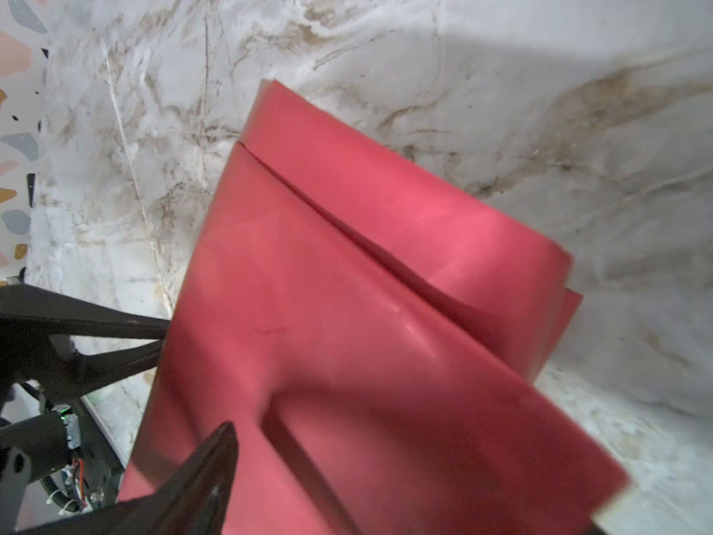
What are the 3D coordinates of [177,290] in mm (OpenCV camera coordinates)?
(-155, 18, 260)

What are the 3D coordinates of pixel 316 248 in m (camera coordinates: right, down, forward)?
(-0.011, -0.005, 0.084)

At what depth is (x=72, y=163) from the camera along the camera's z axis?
1.184 feet

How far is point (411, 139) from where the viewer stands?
155 mm

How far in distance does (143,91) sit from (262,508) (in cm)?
33.5

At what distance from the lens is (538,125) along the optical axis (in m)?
0.127

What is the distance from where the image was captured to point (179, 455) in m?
0.130

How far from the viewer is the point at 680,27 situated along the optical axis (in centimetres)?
10.6

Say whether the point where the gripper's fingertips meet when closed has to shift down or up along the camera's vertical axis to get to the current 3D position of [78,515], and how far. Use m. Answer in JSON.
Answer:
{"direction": "down", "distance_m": 0.025}

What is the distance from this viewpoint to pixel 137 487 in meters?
0.145

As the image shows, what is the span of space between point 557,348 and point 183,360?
0.158 metres

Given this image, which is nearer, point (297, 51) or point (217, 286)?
point (217, 286)

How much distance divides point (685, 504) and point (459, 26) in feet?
0.666

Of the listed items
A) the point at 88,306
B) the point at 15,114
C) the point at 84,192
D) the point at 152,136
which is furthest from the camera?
the point at 15,114

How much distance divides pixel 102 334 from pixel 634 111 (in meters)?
0.245

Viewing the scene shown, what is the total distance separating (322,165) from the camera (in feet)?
0.272

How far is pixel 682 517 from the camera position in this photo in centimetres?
10.9

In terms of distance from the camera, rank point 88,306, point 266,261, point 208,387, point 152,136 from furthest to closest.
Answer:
point 152,136 → point 88,306 → point 208,387 → point 266,261

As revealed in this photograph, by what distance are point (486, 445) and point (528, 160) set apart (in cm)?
11.3

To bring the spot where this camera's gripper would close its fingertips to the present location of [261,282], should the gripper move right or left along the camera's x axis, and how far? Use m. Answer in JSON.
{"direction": "left", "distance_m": 0.030}

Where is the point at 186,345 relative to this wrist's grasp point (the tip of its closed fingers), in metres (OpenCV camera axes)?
(-0.070, -0.019, 0.031)

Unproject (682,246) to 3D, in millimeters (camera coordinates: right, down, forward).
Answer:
(117, -7, 107)

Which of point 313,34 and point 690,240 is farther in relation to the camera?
point 313,34

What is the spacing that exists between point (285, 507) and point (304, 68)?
0.688ft

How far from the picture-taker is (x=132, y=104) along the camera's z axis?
289 millimetres

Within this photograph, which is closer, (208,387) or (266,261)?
(266,261)

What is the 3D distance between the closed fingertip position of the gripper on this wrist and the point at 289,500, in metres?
0.029
